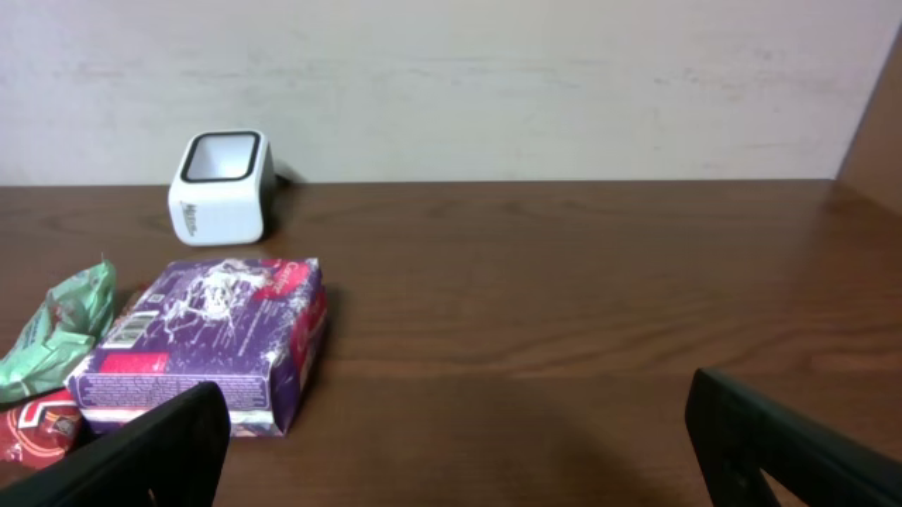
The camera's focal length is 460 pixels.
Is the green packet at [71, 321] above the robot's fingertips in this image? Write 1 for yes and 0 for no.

1

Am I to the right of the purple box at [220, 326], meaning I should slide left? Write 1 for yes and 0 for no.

1

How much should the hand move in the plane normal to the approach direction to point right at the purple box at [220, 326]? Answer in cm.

13.9 centimetres left, 8.5 centimetres down

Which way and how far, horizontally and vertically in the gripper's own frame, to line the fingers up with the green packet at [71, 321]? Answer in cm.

26.7 centimetres left, 10.7 centimetres down

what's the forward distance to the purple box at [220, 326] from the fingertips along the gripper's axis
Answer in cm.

16.0 centimetres

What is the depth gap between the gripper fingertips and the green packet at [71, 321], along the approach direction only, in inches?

7.7 inches

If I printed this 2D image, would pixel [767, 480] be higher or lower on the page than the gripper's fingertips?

lower

